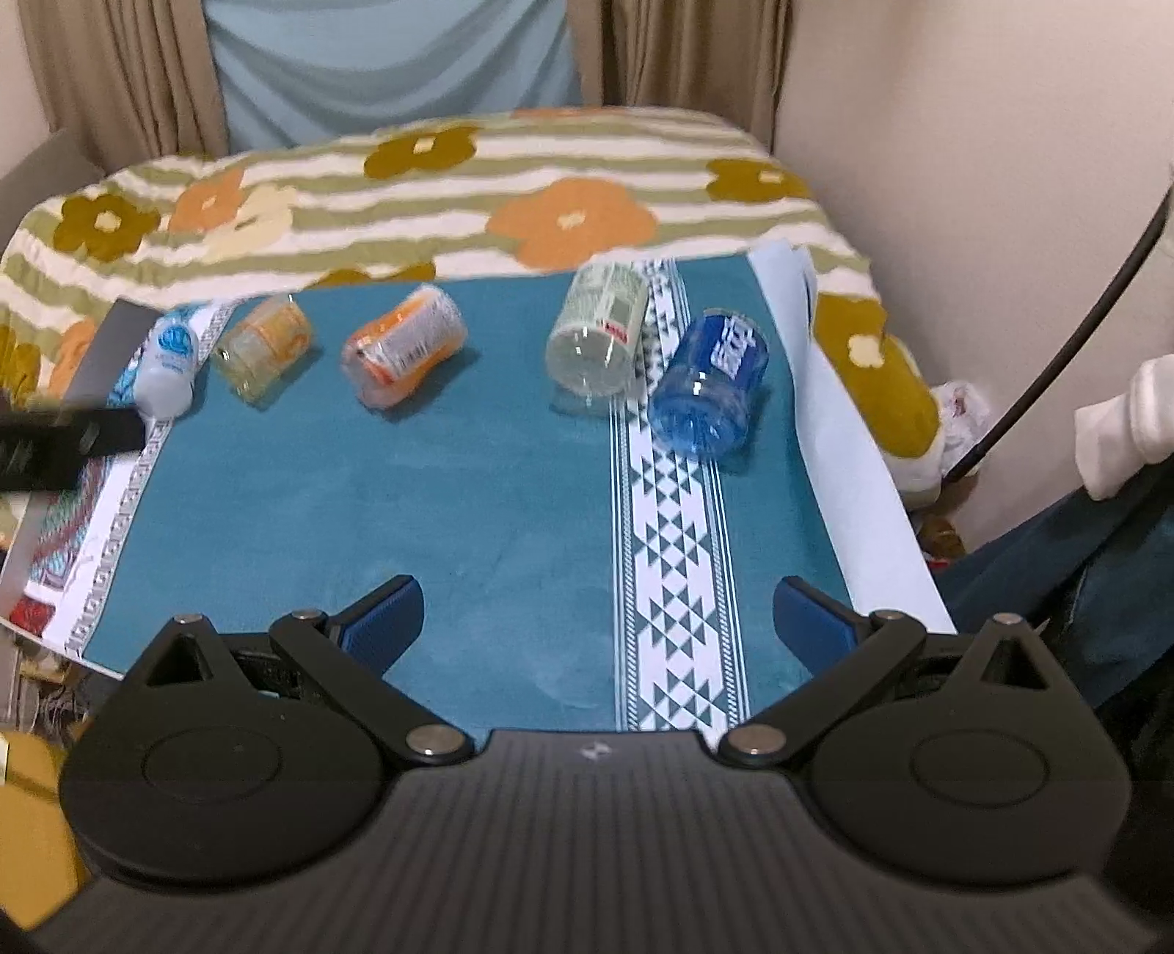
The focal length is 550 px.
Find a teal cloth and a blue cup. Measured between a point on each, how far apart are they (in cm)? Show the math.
Teal cloth: pixel (382, 514), depth ≈ 33.9 cm
Blue cup: pixel (712, 382), depth ≈ 32.2 cm
Offset in the image plane ≈ 22.6 cm
Depth offset = 33.9 - 32.2 = 1.7 cm
Straight-line distance = √(offset in the image plane² + depth offset²) = √(22.6² + 1.7²) = 22.7 cm
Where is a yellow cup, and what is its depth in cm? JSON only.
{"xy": [265, 349], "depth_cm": 37.6}
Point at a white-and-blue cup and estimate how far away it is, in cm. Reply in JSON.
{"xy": [169, 364], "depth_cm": 36.0}
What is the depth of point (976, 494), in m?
0.741
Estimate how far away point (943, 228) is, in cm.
72.4
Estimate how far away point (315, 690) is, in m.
0.067
